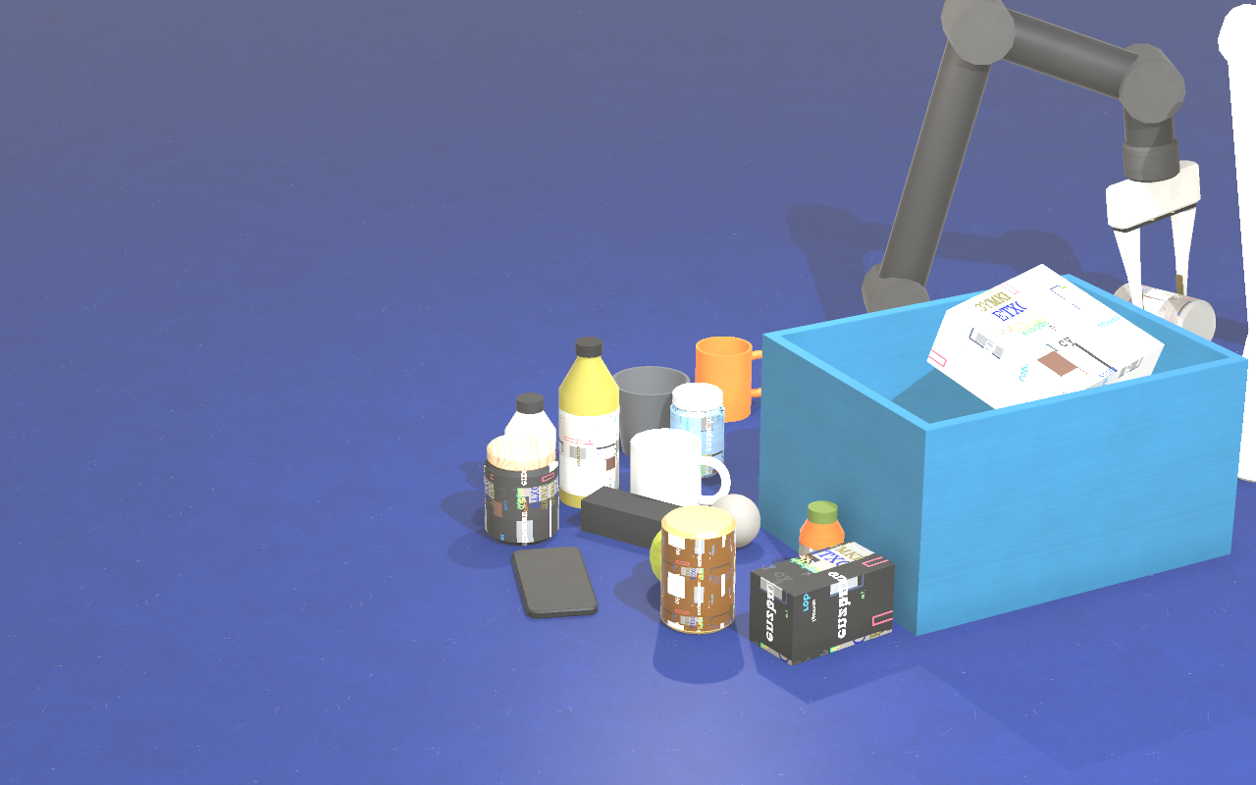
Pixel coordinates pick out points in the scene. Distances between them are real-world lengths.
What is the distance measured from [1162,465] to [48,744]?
1141 millimetres

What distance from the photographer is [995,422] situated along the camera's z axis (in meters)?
2.659

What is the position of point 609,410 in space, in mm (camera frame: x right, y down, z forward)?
(-20, 20, 2949)

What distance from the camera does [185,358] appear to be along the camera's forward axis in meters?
3.401

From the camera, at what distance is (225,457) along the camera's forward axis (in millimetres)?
3111

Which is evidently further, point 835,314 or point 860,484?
point 835,314

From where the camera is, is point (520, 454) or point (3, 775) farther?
point (520, 454)

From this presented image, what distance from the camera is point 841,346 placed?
114.31 inches

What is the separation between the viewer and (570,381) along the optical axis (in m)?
2.947

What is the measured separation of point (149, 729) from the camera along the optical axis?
2.521 meters

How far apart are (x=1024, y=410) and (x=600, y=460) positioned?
51.3 centimetres

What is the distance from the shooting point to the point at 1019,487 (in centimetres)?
270.3

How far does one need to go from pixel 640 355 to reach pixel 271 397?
467mm

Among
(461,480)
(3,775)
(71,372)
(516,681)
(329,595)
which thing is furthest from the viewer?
(71,372)

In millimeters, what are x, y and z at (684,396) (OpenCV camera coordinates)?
(63, 5, 3031)

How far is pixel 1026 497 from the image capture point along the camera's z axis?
8.898 ft

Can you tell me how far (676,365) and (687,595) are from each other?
0.737m

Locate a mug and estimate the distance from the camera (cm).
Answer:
[672, 467], 292.3 cm
